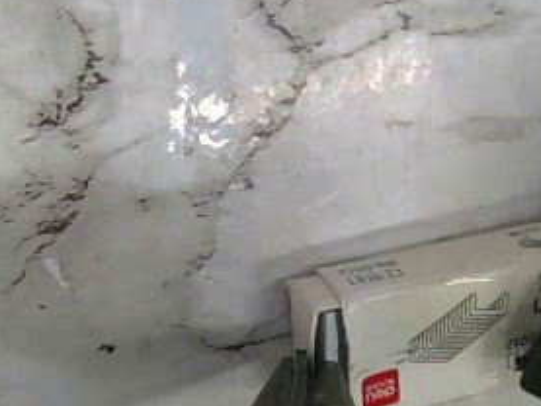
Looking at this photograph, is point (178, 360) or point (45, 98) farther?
point (178, 360)

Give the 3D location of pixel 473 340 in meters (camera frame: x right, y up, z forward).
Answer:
(0.042, -0.028, 0.154)

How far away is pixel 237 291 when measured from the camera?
5.97 inches

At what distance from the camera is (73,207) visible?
0.135 m

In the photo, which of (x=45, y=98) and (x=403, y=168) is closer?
(x=45, y=98)

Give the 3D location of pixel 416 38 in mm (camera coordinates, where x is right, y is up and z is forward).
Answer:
(27, 31, 144)

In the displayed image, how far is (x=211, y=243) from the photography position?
0.480 ft

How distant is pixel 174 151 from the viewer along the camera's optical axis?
5.40 inches

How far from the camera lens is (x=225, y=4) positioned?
13.1 centimetres

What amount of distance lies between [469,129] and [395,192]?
2.0 cm

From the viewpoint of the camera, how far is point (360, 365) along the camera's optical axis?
147mm

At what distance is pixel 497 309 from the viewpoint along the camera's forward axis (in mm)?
152

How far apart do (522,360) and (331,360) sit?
0.048 m

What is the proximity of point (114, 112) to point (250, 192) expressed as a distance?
0.095 ft

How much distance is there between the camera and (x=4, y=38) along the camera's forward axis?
4.83 inches

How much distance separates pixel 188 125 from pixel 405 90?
42mm

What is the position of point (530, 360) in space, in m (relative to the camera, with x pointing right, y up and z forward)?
(0.051, -0.031, 0.145)

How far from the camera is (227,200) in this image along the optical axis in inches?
5.67

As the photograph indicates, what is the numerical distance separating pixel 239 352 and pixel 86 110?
5.8 cm

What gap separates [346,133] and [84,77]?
0.158 ft
